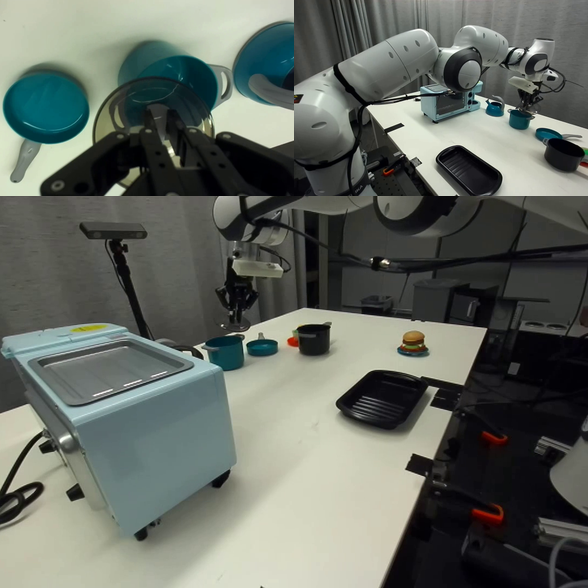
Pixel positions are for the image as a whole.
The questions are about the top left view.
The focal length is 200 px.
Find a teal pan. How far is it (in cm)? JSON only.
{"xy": [46, 106], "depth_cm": 29.5}
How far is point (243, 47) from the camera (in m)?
0.304
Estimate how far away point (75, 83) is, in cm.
26.9
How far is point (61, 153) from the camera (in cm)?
35.2
